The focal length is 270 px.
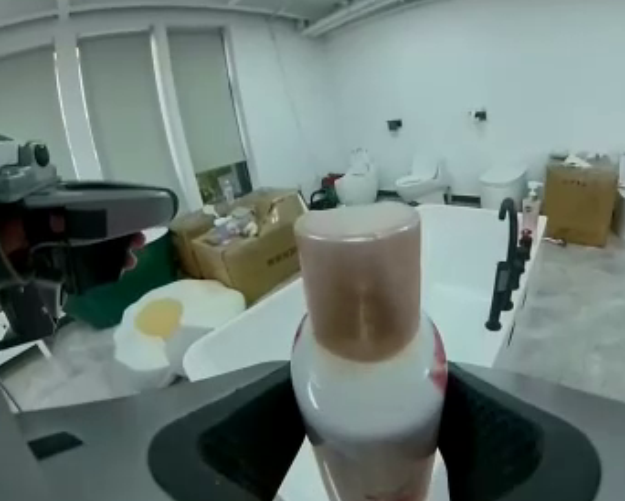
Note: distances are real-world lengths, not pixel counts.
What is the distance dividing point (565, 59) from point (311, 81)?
3282mm

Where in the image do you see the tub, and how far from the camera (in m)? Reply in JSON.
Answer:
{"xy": [466, 253], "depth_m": 1.392}

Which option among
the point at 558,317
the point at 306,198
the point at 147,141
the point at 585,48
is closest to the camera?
the point at 558,317

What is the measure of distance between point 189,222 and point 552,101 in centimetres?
377.4

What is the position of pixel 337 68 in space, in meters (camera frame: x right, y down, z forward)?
(0.272, -2.721, 3.660)

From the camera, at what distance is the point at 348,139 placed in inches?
159.79

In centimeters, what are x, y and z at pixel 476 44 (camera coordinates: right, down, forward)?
(168.0, -226.3, 218.8)

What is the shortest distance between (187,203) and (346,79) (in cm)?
277.7

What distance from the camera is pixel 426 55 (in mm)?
2649

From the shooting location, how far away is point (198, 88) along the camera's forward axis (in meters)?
2.978

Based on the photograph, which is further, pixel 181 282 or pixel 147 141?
pixel 147 141

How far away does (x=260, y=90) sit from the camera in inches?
131.14

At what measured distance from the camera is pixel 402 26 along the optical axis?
269.0 centimetres

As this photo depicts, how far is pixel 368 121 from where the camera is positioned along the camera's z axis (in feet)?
11.984

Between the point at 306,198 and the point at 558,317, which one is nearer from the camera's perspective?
the point at 558,317

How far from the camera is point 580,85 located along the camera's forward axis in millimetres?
1593

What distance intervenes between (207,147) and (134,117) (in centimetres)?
89.3

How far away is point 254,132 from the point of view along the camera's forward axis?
11.307 feet

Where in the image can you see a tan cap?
(360, 284)
